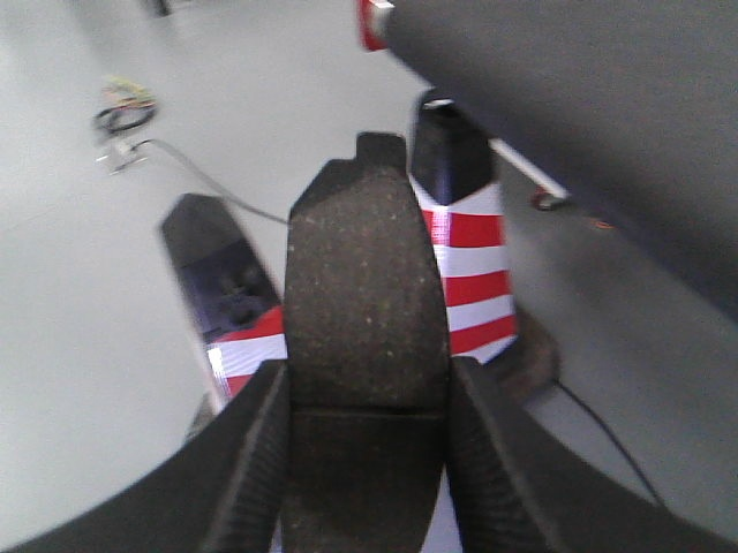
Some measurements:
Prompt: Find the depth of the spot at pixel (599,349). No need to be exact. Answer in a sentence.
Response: The depth of the spot at pixel (599,349) is 1.2 m.

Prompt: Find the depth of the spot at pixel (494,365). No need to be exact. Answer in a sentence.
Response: The depth of the spot at pixel (494,365) is 1.1 m.

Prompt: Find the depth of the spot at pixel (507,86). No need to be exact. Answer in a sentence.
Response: The depth of the spot at pixel (507,86) is 0.6 m.

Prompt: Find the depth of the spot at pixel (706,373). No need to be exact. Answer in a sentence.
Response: The depth of the spot at pixel (706,373) is 1.2 m.

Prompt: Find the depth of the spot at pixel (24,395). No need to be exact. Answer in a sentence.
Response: The depth of the spot at pixel (24,395) is 1.3 m.

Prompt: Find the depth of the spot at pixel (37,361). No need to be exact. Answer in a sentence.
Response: The depth of the spot at pixel (37,361) is 1.3 m.

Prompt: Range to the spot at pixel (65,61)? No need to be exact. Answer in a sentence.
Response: From the viewpoint of this photo, the spot at pixel (65,61) is 2.3 m away.

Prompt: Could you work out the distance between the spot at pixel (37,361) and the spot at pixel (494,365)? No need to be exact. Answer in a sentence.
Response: Measured point to point, the spot at pixel (37,361) and the spot at pixel (494,365) are 1.0 m apart.

